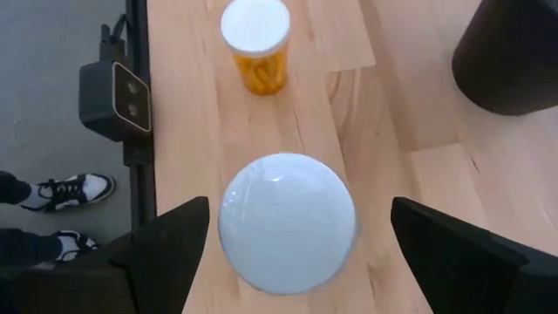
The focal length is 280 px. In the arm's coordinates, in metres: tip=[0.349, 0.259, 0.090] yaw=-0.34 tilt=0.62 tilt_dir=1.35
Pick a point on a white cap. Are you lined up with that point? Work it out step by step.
White cap: pixel (256, 18)
Going straight down, the gripper lands at: (304, 206)
Error right in the picture ~ -0.027 m
Error up in the picture ~ 0.122 m
Picture right, in the arm's axes = (cos(yaw), sin(yaw)) = (cos(-0.34), sin(-0.34)) = (0.943, -0.333)
Picture up, in the arm's axes = (-sin(yaw), cos(yaw)) = (0.333, 0.943)
Move = error right * picture right + error up * picture up = -0.027 * (0.943, -0.333) + 0.122 * (0.333, 0.943) = (0.015, 0.124) m
Goal = tip + move = (0.349, 0.259) + (0.015, 0.124) = (0.364, 0.383) m
Distance to move = sqrt(0.015**2 + 0.124**2) = 0.125 m
Lined up (within 0.02 m)? 0.125 >= 0.02, so no
